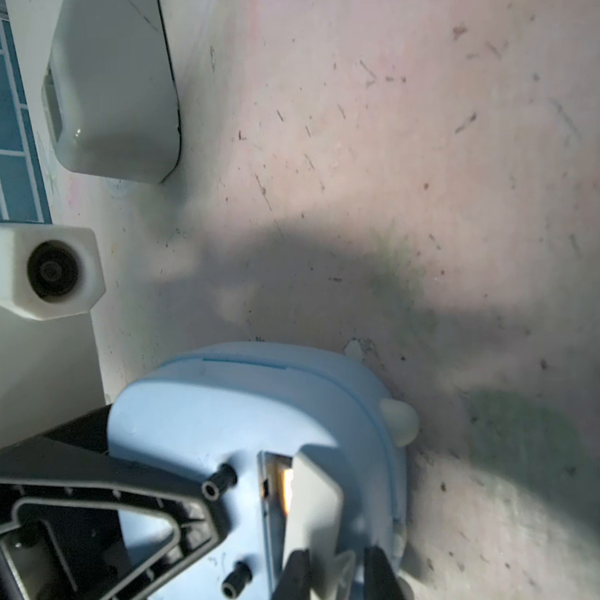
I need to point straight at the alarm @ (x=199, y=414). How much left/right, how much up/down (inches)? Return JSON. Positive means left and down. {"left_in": 1.5, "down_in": -0.8}
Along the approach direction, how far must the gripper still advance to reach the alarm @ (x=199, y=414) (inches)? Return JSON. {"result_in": 1.1}
